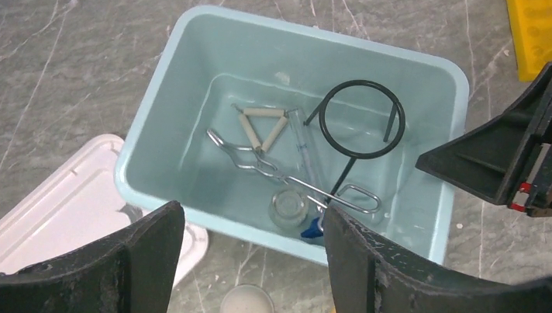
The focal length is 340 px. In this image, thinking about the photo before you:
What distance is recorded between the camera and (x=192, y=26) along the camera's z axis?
13.70 inches

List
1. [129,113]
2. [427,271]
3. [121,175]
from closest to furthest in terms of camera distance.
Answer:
1. [427,271]
2. [121,175]
3. [129,113]

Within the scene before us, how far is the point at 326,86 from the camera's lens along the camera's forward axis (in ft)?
1.28

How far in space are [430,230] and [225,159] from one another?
25.3cm

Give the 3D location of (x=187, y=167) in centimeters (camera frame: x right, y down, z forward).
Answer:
(-11.0, 1.4, 41.2)

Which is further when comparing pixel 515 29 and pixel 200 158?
pixel 515 29

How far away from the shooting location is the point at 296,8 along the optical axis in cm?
51.8

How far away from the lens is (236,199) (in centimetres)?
42.4

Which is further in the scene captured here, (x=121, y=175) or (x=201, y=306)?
(x=201, y=306)

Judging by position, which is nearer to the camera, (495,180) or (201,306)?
(495,180)

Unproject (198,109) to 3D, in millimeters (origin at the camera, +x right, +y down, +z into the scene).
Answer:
(-95, -56, 407)

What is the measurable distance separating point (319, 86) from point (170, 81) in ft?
0.55

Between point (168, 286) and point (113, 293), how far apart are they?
0.156 ft

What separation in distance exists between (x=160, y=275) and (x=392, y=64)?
299 mm

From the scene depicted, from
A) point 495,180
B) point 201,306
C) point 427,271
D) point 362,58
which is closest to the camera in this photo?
point 427,271

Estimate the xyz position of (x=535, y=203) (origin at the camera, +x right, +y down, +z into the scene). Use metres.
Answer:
(0.169, 0.030, 0.220)

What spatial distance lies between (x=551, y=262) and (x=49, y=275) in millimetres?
520

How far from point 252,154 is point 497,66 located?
37.1 cm

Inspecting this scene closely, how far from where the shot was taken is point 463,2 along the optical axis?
1.702ft

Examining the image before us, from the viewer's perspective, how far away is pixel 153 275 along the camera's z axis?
0.11 meters

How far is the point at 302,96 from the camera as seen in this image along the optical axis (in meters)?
0.42

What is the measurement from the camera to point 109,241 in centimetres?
9.5

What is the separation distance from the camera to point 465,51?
49.4 cm
